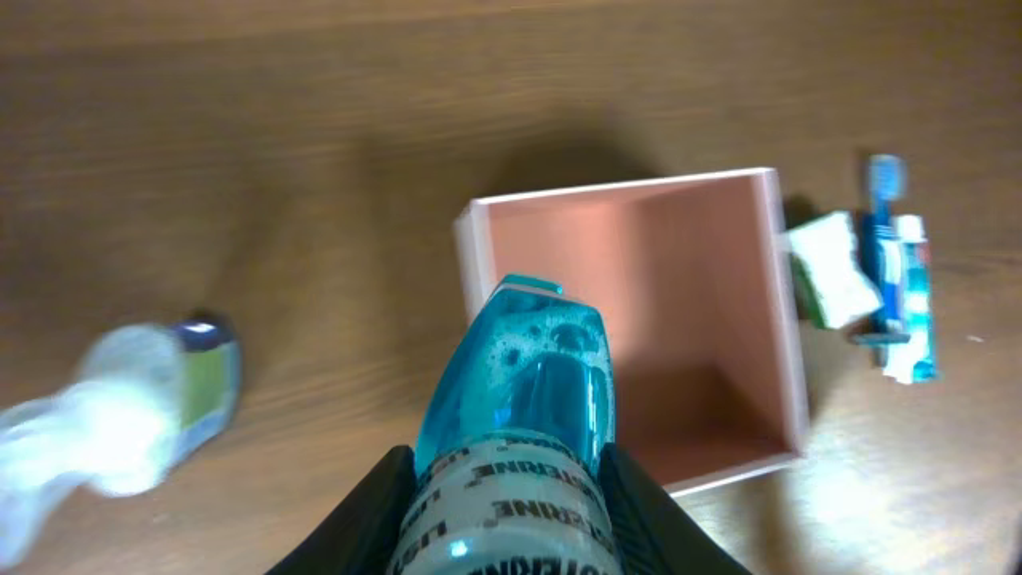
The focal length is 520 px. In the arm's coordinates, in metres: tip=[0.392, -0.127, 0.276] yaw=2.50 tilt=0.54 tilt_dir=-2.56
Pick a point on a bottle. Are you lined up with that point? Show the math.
Bottle: pixel (101, 436)
Where the gripper would land: (506, 472)
Error right in the image ≈ -0.140 m
Error up in the image ≈ -0.023 m, ignoring height (the point only appears above the landing spot because of the viewpoint)
Image right, in the arm's axes = (cos(yaw), sin(yaw)) = (cos(2.50), sin(2.50)) = (-0.801, 0.598)
Image up, in the arm's axes = (-sin(yaw), cos(yaw)) = (-0.598, -0.801)
Move = error right × image right + error up × image up = -0.140 × (-0.801, 0.598) + (-0.023) × (-0.598, -0.801) = (0.126, -0.065) m
Goal = tip + move = (0.392, -0.127) + (0.126, -0.065) = (0.518, -0.192) m
Length of the move = √(0.126² + (-0.065)²) = 0.142 m
Lined up (within 0.02 m)? 0.142 ≥ 0.02, so no
